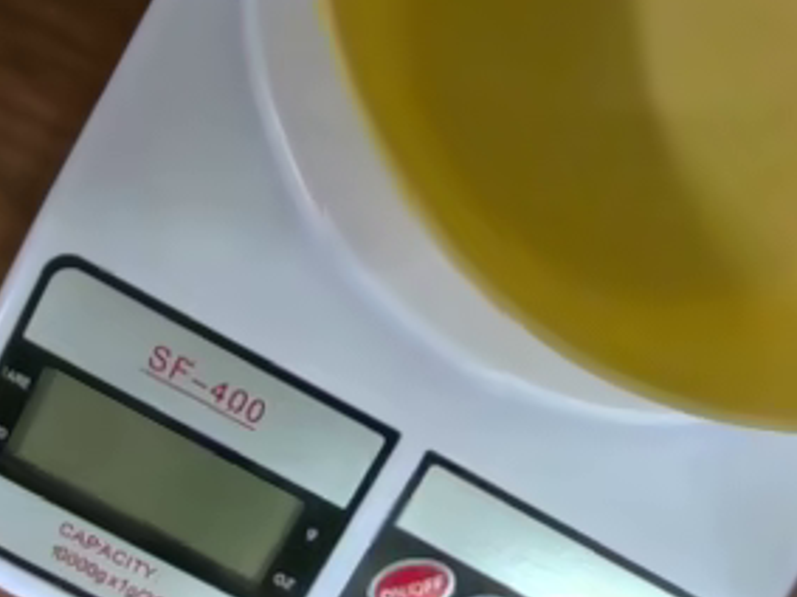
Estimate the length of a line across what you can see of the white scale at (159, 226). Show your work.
Actual span: about 15.2 cm
Edges: (50, 197), (790, 592)
Span in pixels = sqrt((790 - 50)^2 + (592 - 197)^2) = 839 px
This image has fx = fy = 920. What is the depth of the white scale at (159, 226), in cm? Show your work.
Distance from the camera = focal length * actual span / span in pixels = 920 * 15.2 / 839 = 16.7 cm
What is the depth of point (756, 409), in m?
0.103
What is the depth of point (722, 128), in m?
0.143
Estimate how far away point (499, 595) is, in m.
0.169
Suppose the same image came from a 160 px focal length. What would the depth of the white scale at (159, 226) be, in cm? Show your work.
Distance from the camera = focal length * actual span / span in pixels = 160 * 15.2 / 839 = 2.9 cm
